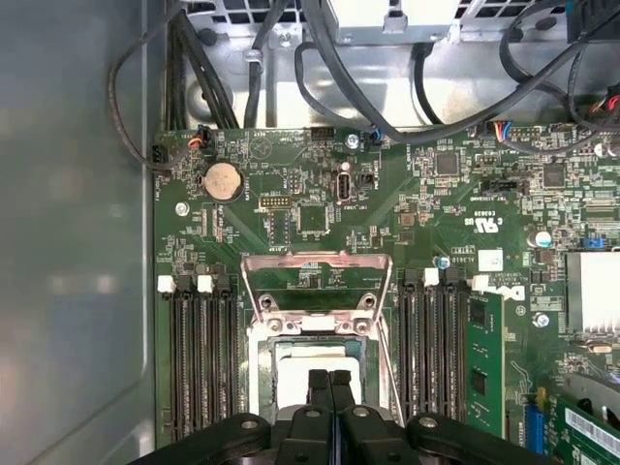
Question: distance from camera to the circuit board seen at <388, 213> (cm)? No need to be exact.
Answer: 21 centimetres

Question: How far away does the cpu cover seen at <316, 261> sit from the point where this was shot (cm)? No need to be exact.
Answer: 20 centimetres

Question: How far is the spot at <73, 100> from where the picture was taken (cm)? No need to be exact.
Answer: 15 centimetres

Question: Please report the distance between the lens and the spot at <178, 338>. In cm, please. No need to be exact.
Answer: 21 centimetres

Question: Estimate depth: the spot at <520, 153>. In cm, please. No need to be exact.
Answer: 21 centimetres

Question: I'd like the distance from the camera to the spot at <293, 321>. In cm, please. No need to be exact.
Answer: 19 centimetres

